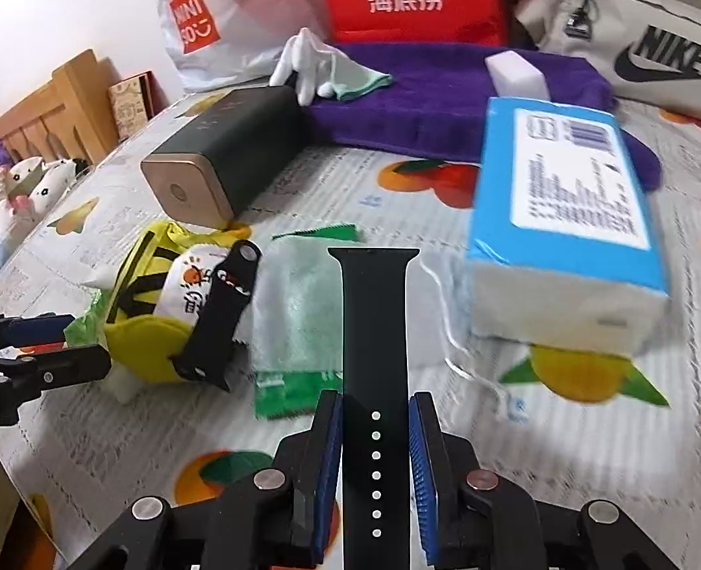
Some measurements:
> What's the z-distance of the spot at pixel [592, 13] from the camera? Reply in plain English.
Measured from the camera, the spot at pixel [592, 13] is 303 millimetres away.
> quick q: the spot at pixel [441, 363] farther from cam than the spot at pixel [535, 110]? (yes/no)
No.
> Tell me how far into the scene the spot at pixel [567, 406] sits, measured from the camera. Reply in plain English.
The spot at pixel [567, 406] appears at a camera distance of 155 millimetres.
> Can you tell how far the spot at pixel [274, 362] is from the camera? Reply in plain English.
Measured from the camera, the spot at pixel [274, 362] is 189 millimetres away.
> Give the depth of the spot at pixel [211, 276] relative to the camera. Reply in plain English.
The spot at pixel [211, 276] is at a depth of 214 millimetres.
